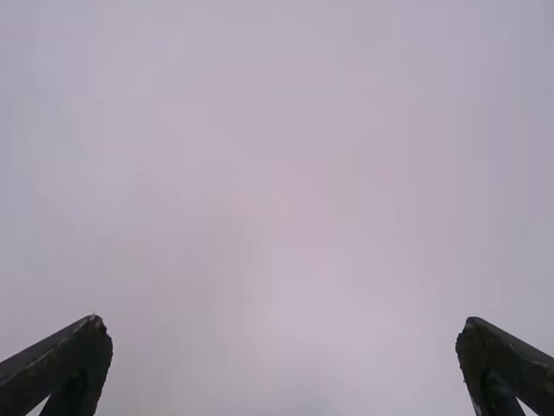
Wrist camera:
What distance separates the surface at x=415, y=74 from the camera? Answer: 10.5 in.
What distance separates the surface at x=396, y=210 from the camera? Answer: 8.4 in.
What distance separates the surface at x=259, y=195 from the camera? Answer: 8.0 in.
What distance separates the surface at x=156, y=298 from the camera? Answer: 6.8 in.
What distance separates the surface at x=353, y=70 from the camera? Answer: 10.2 in.
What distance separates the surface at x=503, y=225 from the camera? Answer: 8.6 in.
